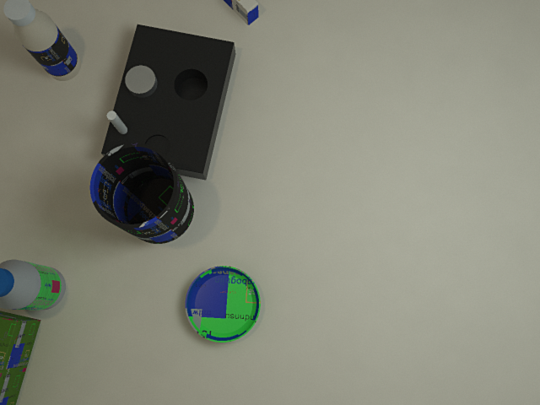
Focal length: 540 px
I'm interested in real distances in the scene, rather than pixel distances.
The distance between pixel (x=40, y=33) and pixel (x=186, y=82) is 18.7 centimeters.
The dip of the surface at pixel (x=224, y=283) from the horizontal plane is 0°.
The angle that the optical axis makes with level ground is 78°.
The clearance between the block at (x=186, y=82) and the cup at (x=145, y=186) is 0.5 centimeters.
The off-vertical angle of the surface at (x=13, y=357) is 0°.
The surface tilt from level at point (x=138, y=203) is 0°.
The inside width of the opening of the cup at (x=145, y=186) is 8.4 centimeters.
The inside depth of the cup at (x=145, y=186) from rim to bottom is 13.2 centimeters.
